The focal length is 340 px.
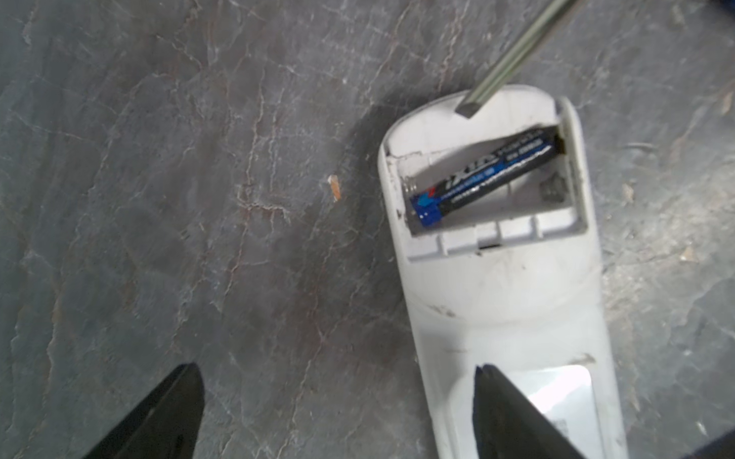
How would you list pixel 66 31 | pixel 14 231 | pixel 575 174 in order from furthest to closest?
pixel 14 231, pixel 66 31, pixel 575 174

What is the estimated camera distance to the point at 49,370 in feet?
0.512

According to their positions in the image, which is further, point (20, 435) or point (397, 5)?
point (20, 435)

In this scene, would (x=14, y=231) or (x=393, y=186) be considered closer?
(x=393, y=186)

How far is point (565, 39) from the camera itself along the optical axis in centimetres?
10.6

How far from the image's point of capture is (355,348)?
5.31 inches

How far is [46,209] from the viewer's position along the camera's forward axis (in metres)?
0.138

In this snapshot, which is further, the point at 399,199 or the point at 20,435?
the point at 20,435

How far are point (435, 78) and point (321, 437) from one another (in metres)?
0.136

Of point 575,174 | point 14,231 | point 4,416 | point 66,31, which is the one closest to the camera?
point 575,174

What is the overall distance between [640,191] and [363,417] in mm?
120

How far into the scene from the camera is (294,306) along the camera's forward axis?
13.4 centimetres

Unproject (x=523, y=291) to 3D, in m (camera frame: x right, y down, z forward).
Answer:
(0.045, 0.016, 0.106)

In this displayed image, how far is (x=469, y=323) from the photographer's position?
0.364 ft

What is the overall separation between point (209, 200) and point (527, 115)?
11.4cm

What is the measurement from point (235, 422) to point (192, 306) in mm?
51

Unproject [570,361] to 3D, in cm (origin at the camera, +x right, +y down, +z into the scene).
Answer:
(5.9, 3.6, 11.1)

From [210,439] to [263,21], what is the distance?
16.4 centimetres

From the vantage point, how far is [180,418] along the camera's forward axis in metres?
0.085

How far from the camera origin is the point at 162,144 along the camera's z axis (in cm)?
12.6

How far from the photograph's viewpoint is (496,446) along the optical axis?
9.0cm

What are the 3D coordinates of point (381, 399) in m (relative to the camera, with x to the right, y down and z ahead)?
(0.004, 0.060, 0.138)

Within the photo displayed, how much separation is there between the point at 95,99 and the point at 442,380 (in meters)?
0.166
